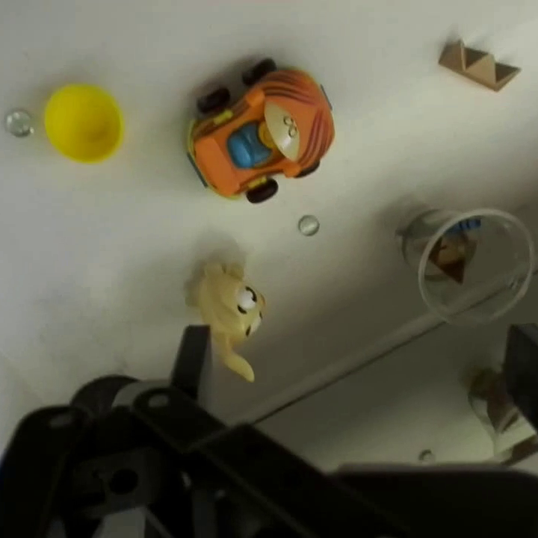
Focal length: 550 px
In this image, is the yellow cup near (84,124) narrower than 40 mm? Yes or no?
No
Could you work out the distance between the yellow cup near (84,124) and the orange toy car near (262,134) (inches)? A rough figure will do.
6 in
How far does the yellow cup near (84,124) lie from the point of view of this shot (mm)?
448 mm
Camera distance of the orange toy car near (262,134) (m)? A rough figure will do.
0.42 m
